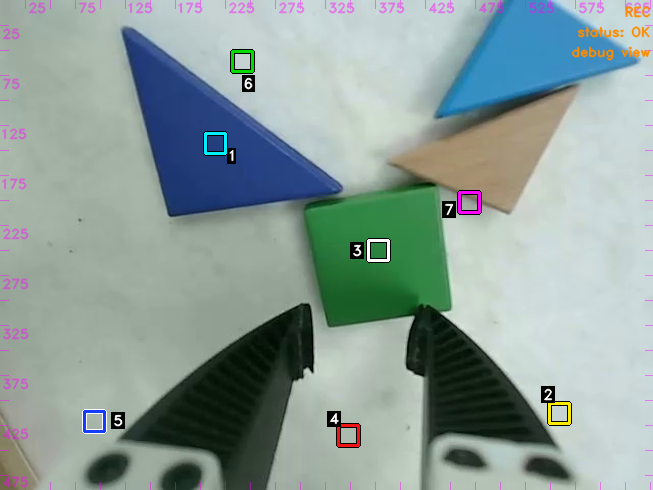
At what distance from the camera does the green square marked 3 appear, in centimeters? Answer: 12.2 centimeters.
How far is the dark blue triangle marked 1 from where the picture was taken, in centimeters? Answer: 11.6 centimeters.
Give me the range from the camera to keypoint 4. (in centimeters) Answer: 15.1 centimeters.
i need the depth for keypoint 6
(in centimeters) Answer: 11.8 centimeters.
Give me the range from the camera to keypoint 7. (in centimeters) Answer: 12.5 centimeters.
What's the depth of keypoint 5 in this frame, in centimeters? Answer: 15.7 centimeters.
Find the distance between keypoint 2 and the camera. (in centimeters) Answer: 14.3 centimeters.
